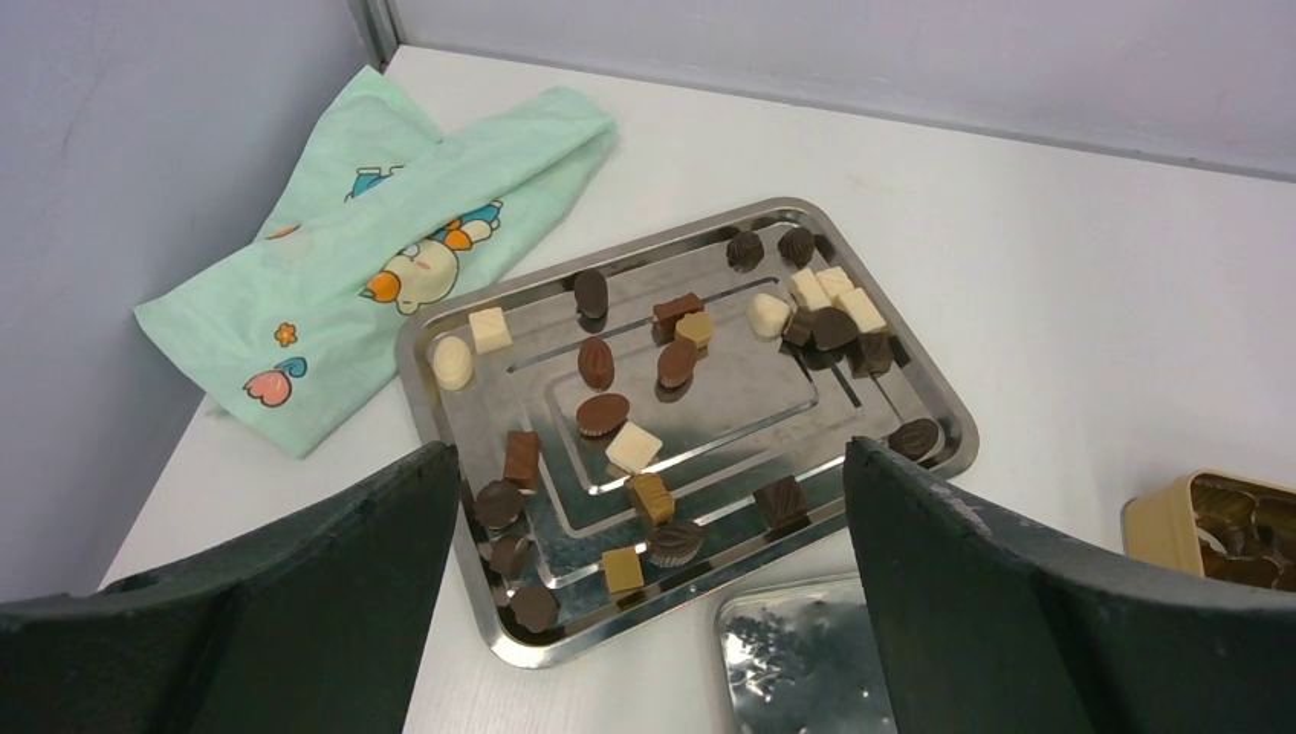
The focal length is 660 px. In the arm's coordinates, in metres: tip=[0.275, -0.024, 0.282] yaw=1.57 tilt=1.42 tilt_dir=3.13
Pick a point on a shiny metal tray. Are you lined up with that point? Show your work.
Shiny metal tray: pixel (771, 409)
Spot straight below the gripper: (630, 639)
Offset right in the image ≈ 0.095 m
Offset up in the image ≈ 0.149 m
Image right, in the arm's axes = (cos(yaw), sin(yaw)) = (cos(1.57), sin(1.57)) = (0.001, 1.000)
Image up, in the arm's axes = (-sin(yaw), cos(yaw)) = (-1.000, 0.001)
Move = offset right * image right + offset up * image up = 0.095 * (0.001, 1.000) + 0.149 * (-1.000, 0.001) = (-0.149, 0.095) m
Goal = tip + move = (0.275, -0.024) + (-0.149, 0.095) = (0.126, 0.071) m
Distance to move = sqrt((-0.149)^2 + 0.095^2) = 0.177 m
Lined up (within 0.02 m)? 0.177 >= 0.02, so no
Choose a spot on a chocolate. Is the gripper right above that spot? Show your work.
Chocolate: pixel (596, 366)
Spot straight below the gripper: (630, 639)
Offset right in the image ≈ -0.025 m
Offset up in the image ≈ 0.174 m
Image right, in the arm's axes = (cos(yaw), sin(yaw)) = (cos(1.57), sin(1.57)) = (0.001, 1.000)
Image up, in the arm's axes = (-sin(yaw), cos(yaw)) = (-1.000, 0.001)
Move = offset right * image right + offset up * image up = -0.025 * (0.001, 1.000) + 0.174 * (-1.000, 0.001) = (-0.174, -0.025) m
Goal = tip + move = (0.275, -0.024) + (-0.174, -0.025) = (0.101, -0.049) m
Distance to move = sqrt((-0.174)^2 + (-0.025)^2) = 0.176 m
Lined up (within 0.02 m)? 0.176 >= 0.02, so no
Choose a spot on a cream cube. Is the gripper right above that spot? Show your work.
Cream cube: pixel (852, 302)
Spot straight below the gripper: (630, 639)
Offset right in the image ≈ 0.161 m
Offset up in the image ≈ 0.230 m
Image right, in the arm's axes = (cos(yaw), sin(yaw)) = (cos(1.57), sin(1.57)) = (0.001, 1.000)
Image up, in the arm's axes = (-sin(yaw), cos(yaw)) = (-1.000, 0.001)
Move = offset right * image right + offset up * image up = 0.161 * (0.001, 1.000) + 0.230 * (-1.000, 0.001) = (-0.230, 0.161) m
Goal = tip + move = (0.275, -0.024) + (-0.230, 0.161) = (0.045, 0.137) m
Distance to move = sqrt((-0.230)^2 + 0.161^2) = 0.281 m
Lined up (within 0.02 m)? 0.281 >= 0.02, so no
